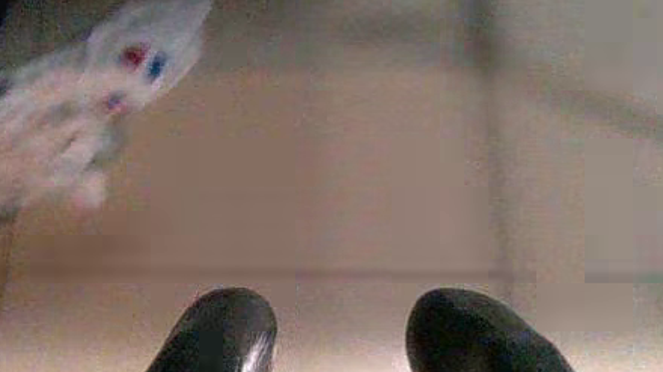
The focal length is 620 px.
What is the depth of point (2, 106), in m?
0.621
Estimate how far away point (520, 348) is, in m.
0.075
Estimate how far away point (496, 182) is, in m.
0.729
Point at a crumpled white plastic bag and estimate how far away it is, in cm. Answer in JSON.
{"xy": [54, 110], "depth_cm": 63.3}
